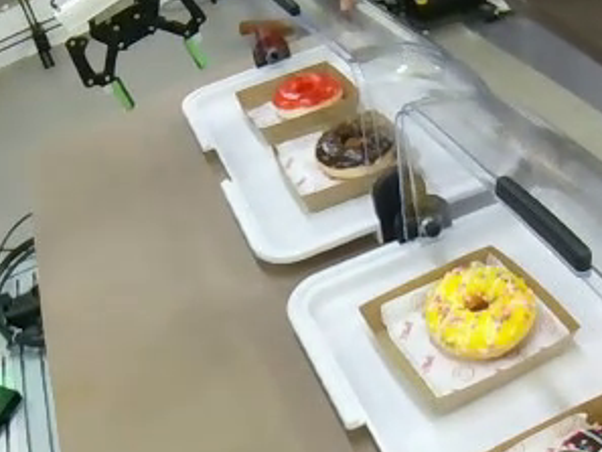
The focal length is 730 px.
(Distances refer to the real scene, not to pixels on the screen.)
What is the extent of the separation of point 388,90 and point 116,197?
447 millimetres

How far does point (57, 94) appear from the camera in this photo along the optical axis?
3384mm

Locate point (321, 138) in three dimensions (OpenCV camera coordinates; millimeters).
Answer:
(25, -105, 875)

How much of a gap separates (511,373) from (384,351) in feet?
0.371

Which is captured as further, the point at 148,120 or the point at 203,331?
the point at 148,120

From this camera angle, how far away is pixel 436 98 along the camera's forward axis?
57.4 centimetres

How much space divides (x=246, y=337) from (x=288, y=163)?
0.912 feet

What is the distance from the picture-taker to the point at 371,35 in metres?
0.714

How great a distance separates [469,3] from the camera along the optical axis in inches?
129.04

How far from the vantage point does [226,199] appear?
0.869 meters

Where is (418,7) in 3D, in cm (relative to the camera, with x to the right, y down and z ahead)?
(53.2, -100.0, 321.1)

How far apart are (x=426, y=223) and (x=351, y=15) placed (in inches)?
9.60

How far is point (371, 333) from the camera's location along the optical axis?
24.60 inches

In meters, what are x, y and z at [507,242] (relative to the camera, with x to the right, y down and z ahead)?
(0.201, 0.013, 0.695)

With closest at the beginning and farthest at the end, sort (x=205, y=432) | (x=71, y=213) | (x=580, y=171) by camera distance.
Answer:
(x=580, y=171) < (x=205, y=432) < (x=71, y=213)

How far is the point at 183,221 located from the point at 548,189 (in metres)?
0.494

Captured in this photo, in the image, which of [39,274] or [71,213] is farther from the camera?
[71,213]

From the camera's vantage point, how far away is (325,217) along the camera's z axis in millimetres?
787

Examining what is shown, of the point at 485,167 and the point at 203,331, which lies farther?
the point at 203,331

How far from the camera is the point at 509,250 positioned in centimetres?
68.8

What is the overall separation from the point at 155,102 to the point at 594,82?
203.1cm

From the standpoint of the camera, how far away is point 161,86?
3.117 m

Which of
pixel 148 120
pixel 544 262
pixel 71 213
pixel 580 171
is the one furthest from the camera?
pixel 148 120
